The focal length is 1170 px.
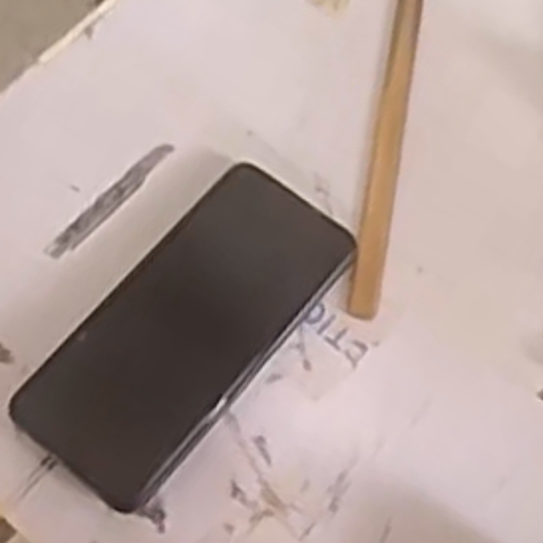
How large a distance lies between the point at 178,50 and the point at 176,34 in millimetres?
11

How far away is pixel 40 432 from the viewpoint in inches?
21.62

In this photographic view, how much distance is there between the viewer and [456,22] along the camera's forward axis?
0.615 m

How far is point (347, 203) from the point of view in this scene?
58.6cm

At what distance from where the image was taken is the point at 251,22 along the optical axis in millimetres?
631

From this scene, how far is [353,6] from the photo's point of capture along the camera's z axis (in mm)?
630

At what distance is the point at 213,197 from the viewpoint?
23.08 inches

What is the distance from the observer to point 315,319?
564mm

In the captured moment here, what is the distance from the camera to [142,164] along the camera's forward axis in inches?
23.82

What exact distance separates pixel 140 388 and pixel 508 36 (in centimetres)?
26.3

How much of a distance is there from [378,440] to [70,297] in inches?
6.49

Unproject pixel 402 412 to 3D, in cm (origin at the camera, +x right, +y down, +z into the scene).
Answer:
(6.1, 6.5, 54.8)

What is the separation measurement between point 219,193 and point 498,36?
171 millimetres

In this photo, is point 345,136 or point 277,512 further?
point 345,136

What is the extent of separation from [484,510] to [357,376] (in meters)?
0.083

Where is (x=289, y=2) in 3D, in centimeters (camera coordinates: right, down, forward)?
(0.9, -14.7, 63.4)

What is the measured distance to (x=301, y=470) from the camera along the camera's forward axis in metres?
0.542

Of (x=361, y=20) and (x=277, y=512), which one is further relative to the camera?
(x=361, y=20)

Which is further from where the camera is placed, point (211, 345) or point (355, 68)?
point (355, 68)

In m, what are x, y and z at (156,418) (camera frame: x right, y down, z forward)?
(-0.051, 0.065, 0.539)

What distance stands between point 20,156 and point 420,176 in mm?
205
